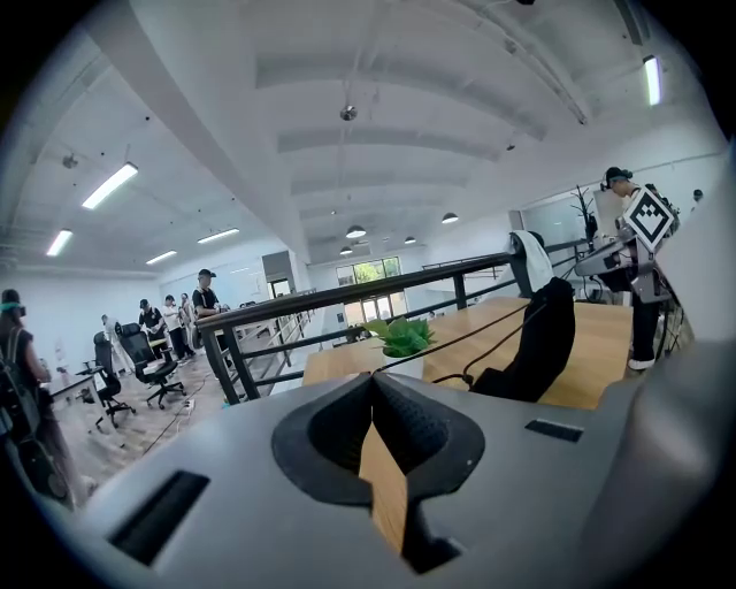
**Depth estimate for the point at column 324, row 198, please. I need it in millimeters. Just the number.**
4300

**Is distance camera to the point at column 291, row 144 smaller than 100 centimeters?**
No

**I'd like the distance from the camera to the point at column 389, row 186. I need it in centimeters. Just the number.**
435.6

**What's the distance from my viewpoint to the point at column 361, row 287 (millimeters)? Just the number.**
911

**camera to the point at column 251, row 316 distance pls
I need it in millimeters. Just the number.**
785

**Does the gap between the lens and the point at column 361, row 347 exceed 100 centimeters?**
No

